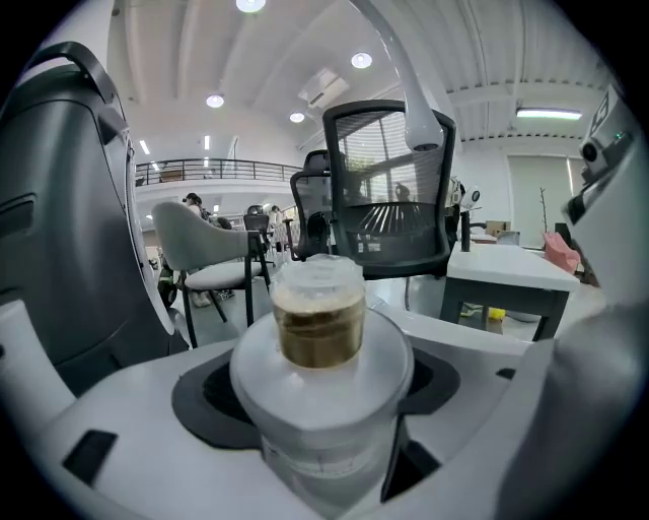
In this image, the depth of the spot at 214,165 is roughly 394 cm.
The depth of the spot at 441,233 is 52 cm.
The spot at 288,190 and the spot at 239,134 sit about 286 cm from each other.
